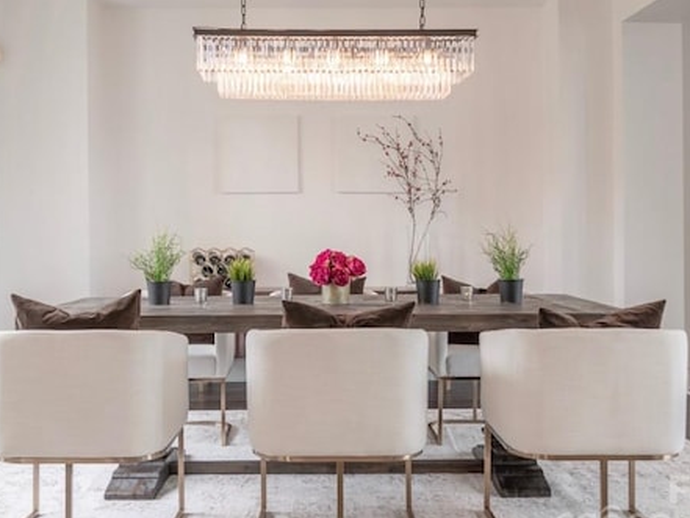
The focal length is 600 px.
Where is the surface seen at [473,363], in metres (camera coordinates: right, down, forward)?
(0.64, 0.52, 3.01)

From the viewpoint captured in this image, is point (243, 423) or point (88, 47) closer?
point (243, 423)

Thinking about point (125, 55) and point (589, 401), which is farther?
point (125, 55)

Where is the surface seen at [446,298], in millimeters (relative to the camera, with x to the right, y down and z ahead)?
(523, 200, 3097)

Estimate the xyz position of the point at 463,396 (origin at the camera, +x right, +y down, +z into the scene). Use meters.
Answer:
(0.82, 0.95, 4.17)

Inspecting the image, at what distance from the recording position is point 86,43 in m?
4.23

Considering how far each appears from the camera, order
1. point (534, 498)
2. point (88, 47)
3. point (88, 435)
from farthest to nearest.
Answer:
point (88, 47)
point (534, 498)
point (88, 435)

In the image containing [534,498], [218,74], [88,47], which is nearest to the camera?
[534,498]

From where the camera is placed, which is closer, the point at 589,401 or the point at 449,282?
the point at 589,401

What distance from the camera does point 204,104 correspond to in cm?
468

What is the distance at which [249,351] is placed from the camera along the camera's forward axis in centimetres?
203

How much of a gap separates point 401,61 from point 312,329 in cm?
175

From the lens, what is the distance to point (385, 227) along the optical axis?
4.78m

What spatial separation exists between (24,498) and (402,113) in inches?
142

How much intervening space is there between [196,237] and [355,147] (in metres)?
1.46

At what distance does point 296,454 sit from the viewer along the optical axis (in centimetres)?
206

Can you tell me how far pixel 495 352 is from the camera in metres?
2.22

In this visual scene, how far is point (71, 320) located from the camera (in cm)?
216

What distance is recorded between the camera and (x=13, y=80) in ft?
13.8

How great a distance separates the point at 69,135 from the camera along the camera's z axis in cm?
427

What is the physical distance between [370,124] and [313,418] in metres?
3.16

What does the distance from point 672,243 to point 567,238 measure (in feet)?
2.33

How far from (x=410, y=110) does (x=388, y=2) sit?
833 mm
